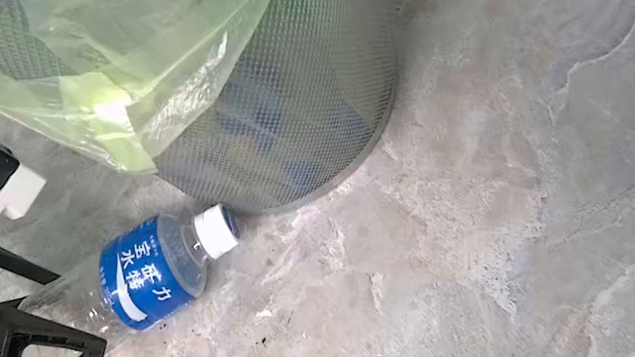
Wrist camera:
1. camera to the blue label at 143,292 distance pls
Approx. 34.6 cm.
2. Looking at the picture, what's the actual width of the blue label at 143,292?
Approx. 4.6 cm.
